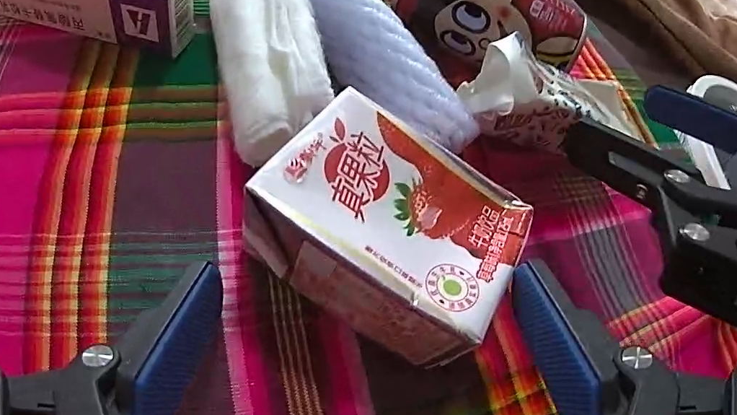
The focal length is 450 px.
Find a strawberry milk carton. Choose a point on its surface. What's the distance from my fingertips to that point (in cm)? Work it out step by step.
Where the fingertips would meet: pixel (364, 265), depth ≈ 13.1 cm
Strawberry milk carton: pixel (393, 219), depth ≈ 11.4 cm
Ahead = object depth − fingertip depth = 11.4 − 13.1 = -1.7 cm
Right of the fingertips ≈ 0.7 cm
Down from the fingertips ≈ -1.6 cm
Straight-line distance = √(ahead² + right² + down²) = √((-1.7)² + 0.7² + (-1.6)²) = 2.4 cm
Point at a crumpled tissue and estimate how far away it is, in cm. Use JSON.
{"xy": [502, 76], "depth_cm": 14.7}
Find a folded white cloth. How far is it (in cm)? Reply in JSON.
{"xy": [271, 53], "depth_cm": 15.0}
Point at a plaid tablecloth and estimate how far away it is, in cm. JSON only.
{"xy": [9, 192], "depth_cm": 12.1}
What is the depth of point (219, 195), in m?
0.144
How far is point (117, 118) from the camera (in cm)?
15.1
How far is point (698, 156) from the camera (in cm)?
23.2
